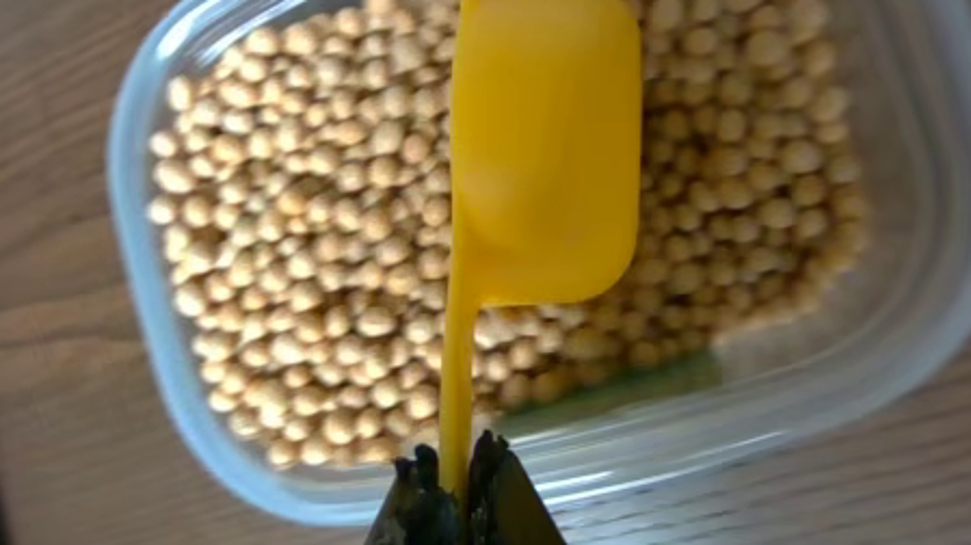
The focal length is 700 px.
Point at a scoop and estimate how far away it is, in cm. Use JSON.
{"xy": [548, 48], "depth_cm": 11.1}
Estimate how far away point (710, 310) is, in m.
0.15
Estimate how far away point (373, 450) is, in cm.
14.2
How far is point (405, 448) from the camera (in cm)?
14.0
